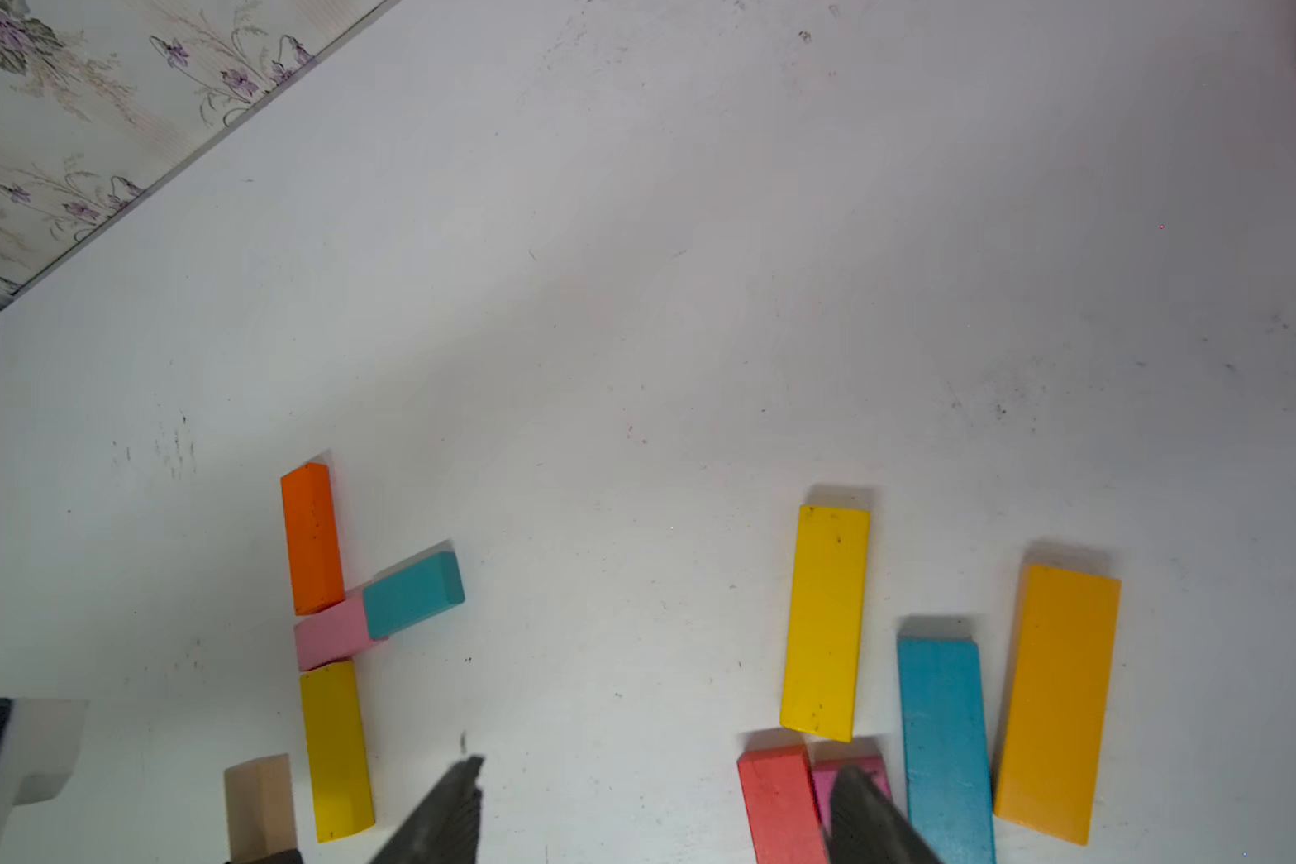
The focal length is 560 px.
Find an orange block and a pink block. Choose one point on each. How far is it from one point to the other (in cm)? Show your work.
Orange block: at (306, 485), depth ≈ 36.2 cm
Pink block: at (334, 633), depth ≈ 33.3 cm
Offset in the image plane ≈ 8.9 cm
Depth offset = 36.2 − 33.3 = 2.9 cm
Straight-line distance = √(offset in the image plane² + depth offset²) = √(8.9² + 2.9²) = 9.4 cm
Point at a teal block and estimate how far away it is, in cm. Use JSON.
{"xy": [411, 595], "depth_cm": 31.7}
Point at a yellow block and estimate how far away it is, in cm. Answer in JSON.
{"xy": [1072, 602], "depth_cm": 21.6}
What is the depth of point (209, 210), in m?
0.47
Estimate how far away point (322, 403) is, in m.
0.38
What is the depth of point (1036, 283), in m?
0.24
